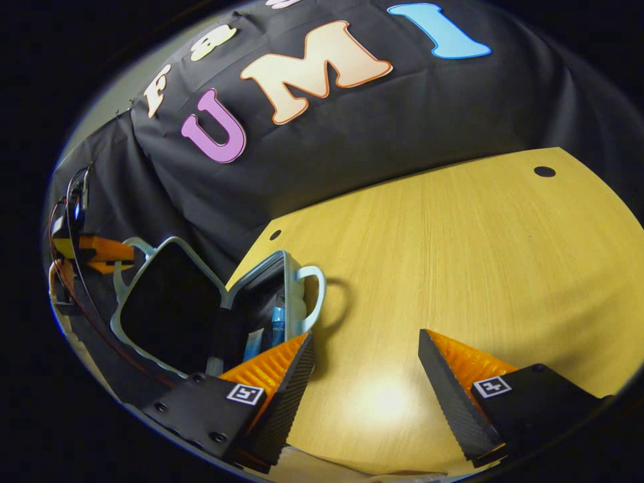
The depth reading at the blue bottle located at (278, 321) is 353 mm.
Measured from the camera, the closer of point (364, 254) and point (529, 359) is point (529, 359).
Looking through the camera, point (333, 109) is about 491 mm away.
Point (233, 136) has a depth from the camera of 618 mm.
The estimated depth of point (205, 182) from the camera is 836 mm.
